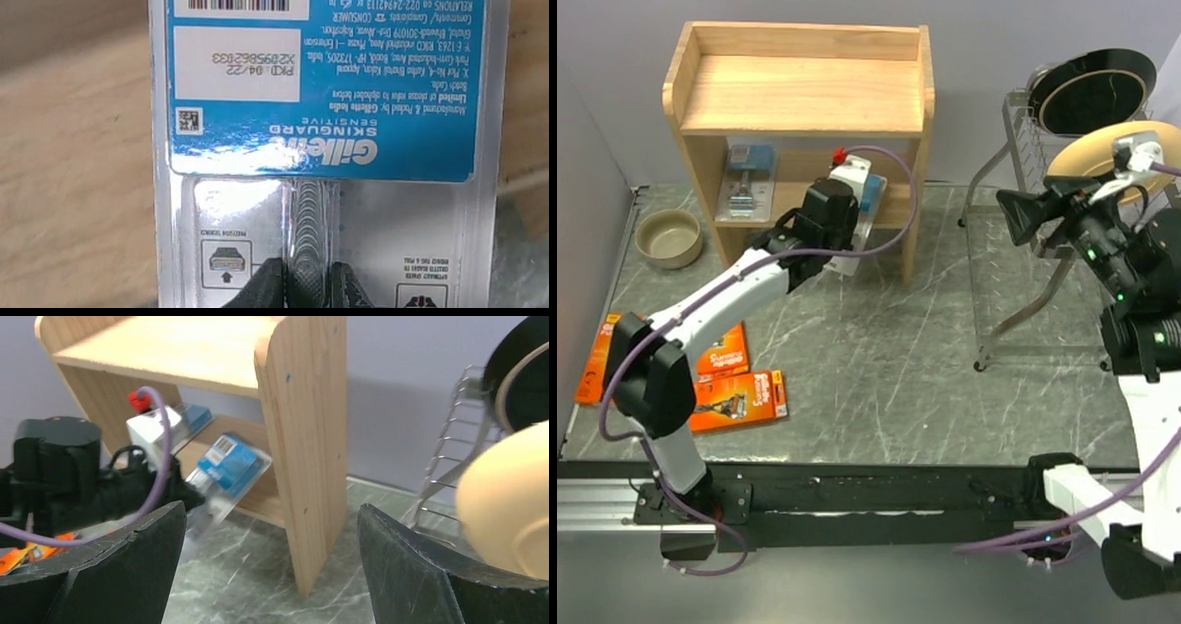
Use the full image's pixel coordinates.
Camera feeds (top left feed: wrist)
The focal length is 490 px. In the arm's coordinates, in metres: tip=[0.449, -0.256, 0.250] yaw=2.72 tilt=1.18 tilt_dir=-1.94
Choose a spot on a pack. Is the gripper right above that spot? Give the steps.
Pack: at (327, 99)
Where the gripper would land: (312, 272)
Gap right in the image ≈ 0.008 m
Gap up in the image ≈ 0.038 m
Image right, in the arm's axes = (cos(yaw), sin(yaw)) = (cos(2.72), sin(2.72)) = (-0.912, 0.409)
Image up, in the arm's axes = (-sin(yaw), cos(yaw)) = (-0.409, -0.912)
Move = gap right · image right + gap up · image up = 0.008 · (-0.912, 0.409) + 0.038 · (-0.409, -0.912) = (-0.023, -0.031) m
New position = tip + move = (0.449, -0.256) + (-0.023, -0.031) = (0.426, -0.287) m
Length of the move = √((-0.023)² + (-0.031)²) = 0.039 m
Lined up (within 0.02 m)? 0.039 ≥ 0.02, so no
